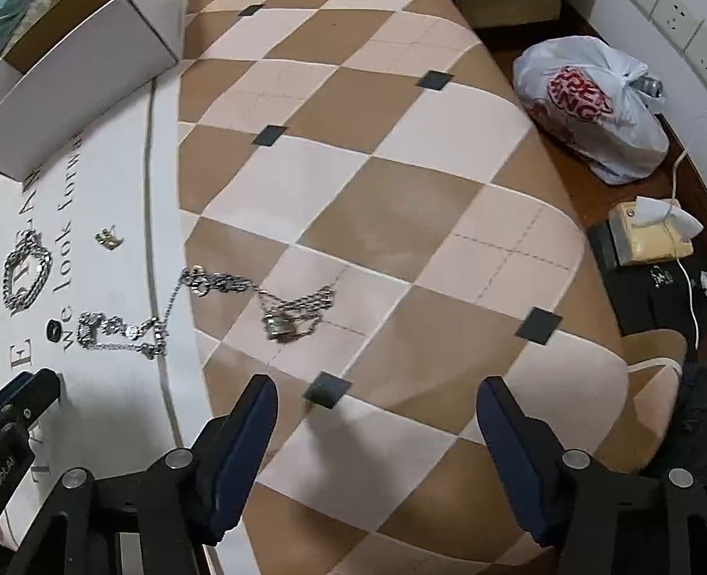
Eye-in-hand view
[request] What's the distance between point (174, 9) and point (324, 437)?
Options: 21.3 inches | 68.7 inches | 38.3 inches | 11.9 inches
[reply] 11.9 inches
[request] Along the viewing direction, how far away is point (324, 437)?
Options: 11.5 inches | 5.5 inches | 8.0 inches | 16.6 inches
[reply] 5.5 inches
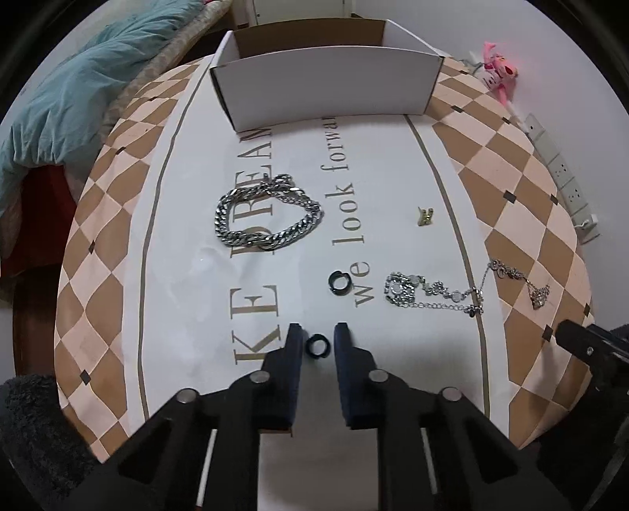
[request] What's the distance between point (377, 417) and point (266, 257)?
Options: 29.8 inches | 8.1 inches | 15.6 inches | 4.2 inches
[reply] 4.2 inches
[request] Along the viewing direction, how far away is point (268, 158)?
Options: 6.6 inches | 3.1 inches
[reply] 6.6 inches
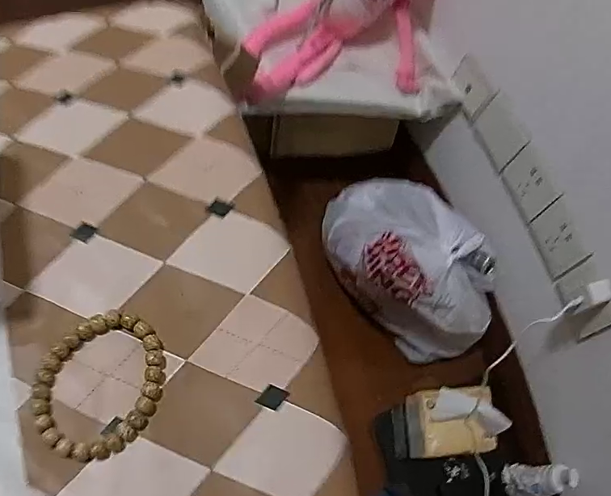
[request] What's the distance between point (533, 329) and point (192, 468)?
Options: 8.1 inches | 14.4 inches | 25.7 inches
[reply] 25.7 inches
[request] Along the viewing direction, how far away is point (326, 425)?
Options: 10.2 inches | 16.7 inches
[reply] 10.2 inches
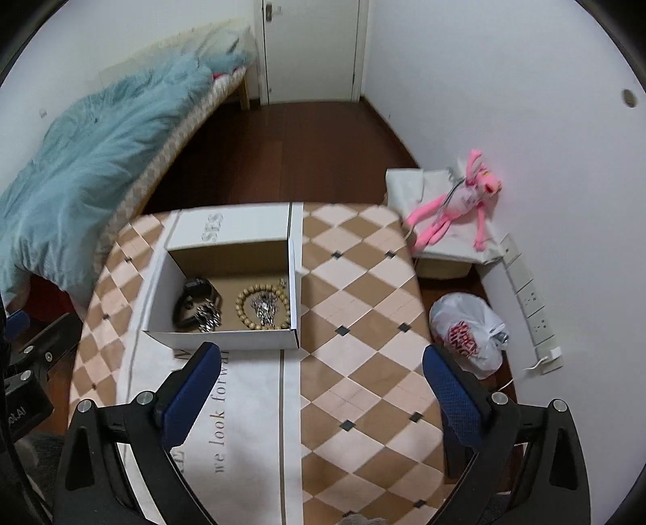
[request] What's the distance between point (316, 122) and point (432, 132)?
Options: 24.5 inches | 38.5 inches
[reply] 38.5 inches
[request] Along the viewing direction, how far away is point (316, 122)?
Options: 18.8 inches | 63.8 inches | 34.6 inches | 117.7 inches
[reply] 63.8 inches
